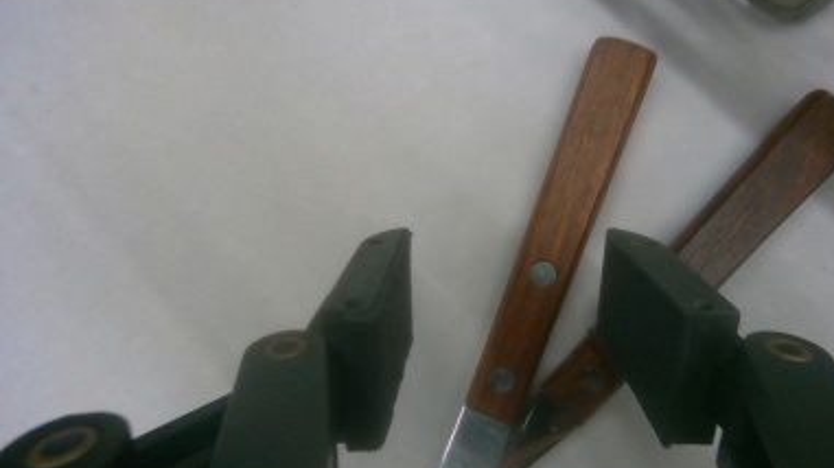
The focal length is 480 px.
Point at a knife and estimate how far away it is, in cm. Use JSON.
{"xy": [620, 62], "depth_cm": 11.7}
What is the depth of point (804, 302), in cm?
11.7
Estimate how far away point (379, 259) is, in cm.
8.5
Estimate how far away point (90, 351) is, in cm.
13.9
